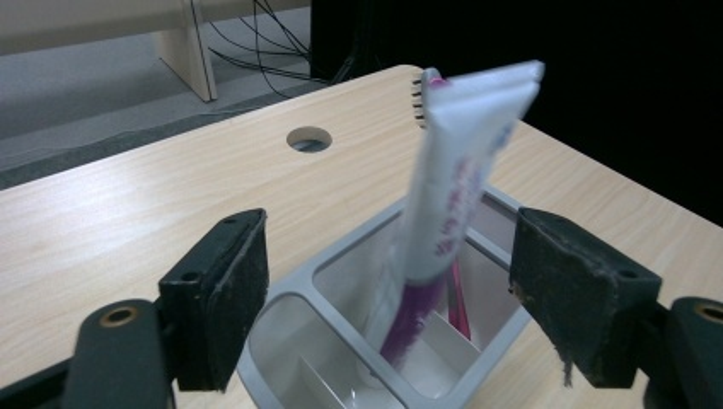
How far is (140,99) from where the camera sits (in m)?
1.563

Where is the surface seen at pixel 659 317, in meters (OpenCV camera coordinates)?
(0.052, 0.020, 0.064)

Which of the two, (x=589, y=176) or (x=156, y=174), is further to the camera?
(x=589, y=176)

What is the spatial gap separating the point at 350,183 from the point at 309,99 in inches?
6.50

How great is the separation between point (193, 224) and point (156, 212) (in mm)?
36

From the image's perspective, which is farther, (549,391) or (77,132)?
(77,132)

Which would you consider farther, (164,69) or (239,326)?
(164,69)

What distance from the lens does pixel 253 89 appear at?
168.0 centimetres

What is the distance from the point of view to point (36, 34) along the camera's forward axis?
1.119 m

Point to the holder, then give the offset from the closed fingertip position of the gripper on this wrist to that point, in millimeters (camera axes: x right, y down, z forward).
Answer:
[282, 299], offset (-40, 29, 29)

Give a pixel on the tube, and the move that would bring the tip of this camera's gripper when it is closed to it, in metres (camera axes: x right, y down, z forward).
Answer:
(464, 171), offset (0.019, -0.017, -0.009)

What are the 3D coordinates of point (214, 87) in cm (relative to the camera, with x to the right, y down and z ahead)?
(-63.0, -49.9, 157.2)

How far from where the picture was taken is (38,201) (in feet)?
1.011

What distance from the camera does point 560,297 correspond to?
78 millimetres

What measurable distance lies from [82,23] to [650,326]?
1579mm

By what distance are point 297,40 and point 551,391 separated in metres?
1.937

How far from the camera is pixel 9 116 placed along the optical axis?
139.4 centimetres

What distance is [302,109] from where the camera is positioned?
0.451 metres

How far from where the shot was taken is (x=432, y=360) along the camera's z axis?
0.241 m

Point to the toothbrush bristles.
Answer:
[418,94]
